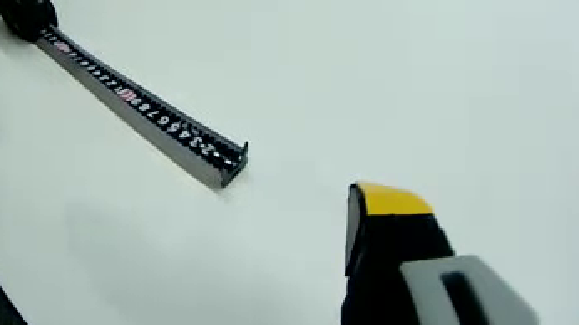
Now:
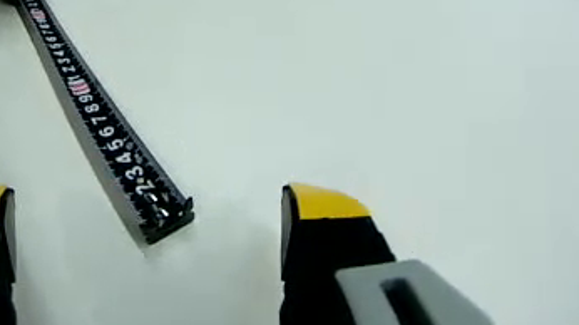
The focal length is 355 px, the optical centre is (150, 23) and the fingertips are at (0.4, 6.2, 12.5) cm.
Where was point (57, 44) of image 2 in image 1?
[91, 66]
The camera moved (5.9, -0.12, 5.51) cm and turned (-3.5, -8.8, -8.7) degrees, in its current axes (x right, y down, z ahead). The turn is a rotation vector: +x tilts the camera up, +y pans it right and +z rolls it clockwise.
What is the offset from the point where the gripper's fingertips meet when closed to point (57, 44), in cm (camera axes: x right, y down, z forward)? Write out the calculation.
Match in image 1: (91, 66)
Lens distortion: small
Without the rotation = (91, 66) rotated by (3.5, 8.8, 8.7) degrees = (142, 39)
Disparity in x = 142 - 57 = 85 px
Pixels from centre = 142 - 150 = -8 px
Depth = (focal length * move right - pixels from centre * move ahead) / disparity = (355 * 5.9 - (-8) * 5.51) / 85 = (2094.5 - (-44.08)) / 85 = 2138.58 / 85 = 25.2 cm
Right of the camera = (x - centre x) * depth / focal length = (57 - 150) * 25.2 / 355 = -6.6 cm
Down from the camera = (y - centre y) * depth / focal length = (44 - 23) * 25.2 / 355 = 1.5 cm
From the fingertips = (right, down, depth) - fingertips = (-6.6, 1.5, 25.2) - (0.4, 6.2, 12.5) = (-7.0, -4.7, 12.7) cm
Between the fingers? no
